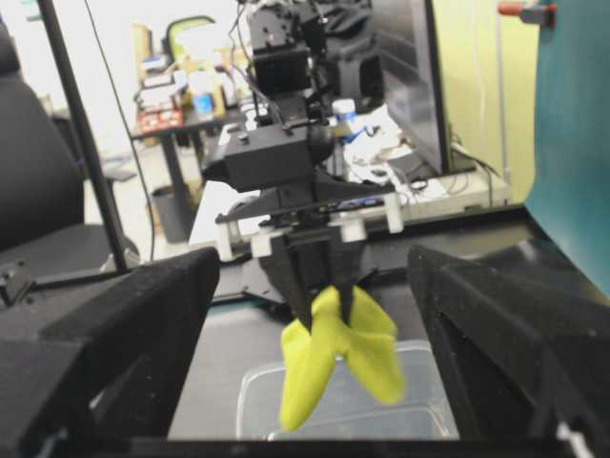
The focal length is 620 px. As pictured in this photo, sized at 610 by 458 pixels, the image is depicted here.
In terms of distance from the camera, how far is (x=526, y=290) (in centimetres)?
10.9

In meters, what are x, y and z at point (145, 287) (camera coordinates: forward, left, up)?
(0.118, 0.030, -0.009)

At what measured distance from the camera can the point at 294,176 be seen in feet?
1.512

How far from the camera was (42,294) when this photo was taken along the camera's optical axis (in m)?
0.928

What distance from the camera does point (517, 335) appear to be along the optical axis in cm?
10.0

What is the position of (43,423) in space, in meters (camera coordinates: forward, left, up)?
(0.084, 0.035, -0.025)

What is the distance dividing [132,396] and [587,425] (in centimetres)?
8.1

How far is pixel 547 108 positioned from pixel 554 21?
10.5 cm

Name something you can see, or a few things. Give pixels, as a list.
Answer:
- towel [333, 358]

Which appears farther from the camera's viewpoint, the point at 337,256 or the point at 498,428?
the point at 337,256

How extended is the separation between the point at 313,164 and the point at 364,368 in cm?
16.0

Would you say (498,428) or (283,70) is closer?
(498,428)

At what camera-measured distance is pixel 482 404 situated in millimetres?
119

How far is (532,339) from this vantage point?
94 millimetres

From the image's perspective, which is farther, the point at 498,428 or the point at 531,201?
the point at 531,201

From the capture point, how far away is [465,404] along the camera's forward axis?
0.402 ft

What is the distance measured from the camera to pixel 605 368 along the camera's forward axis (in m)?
0.079
